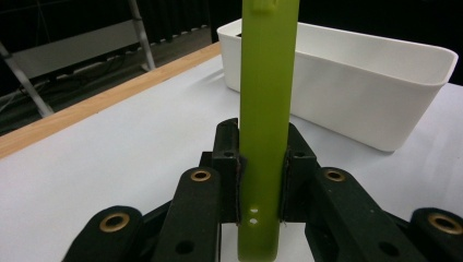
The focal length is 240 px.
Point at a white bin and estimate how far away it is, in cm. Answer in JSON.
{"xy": [368, 79], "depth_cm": 23.1}
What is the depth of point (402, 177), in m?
0.247
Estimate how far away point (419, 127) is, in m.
0.303
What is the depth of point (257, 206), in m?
0.087
